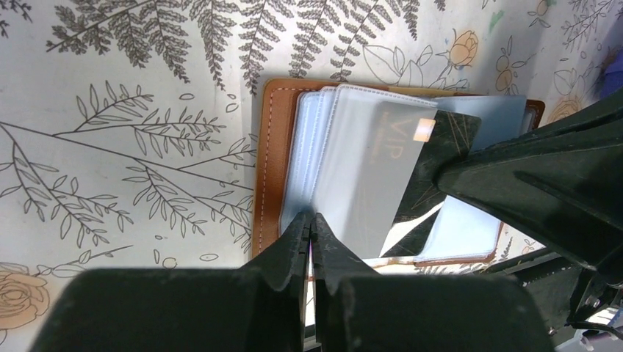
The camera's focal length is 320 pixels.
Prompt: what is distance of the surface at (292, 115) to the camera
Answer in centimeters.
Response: About 13.2 centimeters.

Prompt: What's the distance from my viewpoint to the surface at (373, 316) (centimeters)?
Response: The camera is 3.1 centimeters from the surface at (373, 316).

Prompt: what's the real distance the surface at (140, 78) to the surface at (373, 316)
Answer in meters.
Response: 0.112 meters or so.

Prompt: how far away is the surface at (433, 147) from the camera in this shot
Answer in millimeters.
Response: Depth: 153 millimeters.

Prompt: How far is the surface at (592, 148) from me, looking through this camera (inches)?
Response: It's 5.0 inches away.

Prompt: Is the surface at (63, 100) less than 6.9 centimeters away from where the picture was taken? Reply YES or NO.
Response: NO.

